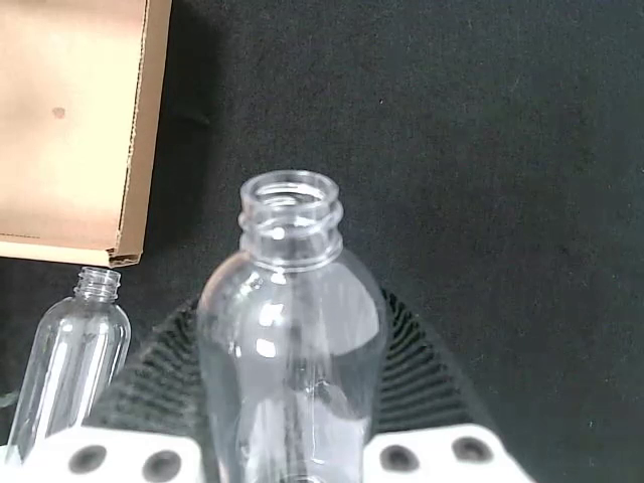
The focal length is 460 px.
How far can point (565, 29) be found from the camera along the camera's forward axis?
10.84 inches

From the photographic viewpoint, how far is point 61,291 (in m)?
0.242

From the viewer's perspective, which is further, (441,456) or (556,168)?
(556,168)

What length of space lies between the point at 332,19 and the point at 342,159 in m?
0.079

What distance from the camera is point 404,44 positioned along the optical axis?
265 millimetres

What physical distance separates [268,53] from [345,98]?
5.0cm

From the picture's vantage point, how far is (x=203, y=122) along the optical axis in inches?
9.93

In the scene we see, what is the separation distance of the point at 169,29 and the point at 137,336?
6.60 inches

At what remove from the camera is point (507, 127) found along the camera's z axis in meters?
0.271

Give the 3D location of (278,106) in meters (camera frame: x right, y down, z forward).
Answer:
(-0.021, -0.074, 0.257)

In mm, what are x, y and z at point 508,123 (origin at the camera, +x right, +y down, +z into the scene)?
(114, -67, 271)

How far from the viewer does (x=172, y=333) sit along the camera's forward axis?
11.0 centimetres

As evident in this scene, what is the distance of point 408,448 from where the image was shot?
0.258ft

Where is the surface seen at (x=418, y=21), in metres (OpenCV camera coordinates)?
(0.060, -0.125, 0.266)

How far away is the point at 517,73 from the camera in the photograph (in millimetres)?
272

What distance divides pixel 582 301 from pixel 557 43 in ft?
0.508

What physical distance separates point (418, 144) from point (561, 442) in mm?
197

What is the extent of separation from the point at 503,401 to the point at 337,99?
0.201 meters

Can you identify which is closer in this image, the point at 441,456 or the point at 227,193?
the point at 441,456

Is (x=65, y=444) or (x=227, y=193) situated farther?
(x=227, y=193)

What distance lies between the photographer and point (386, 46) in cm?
26.4
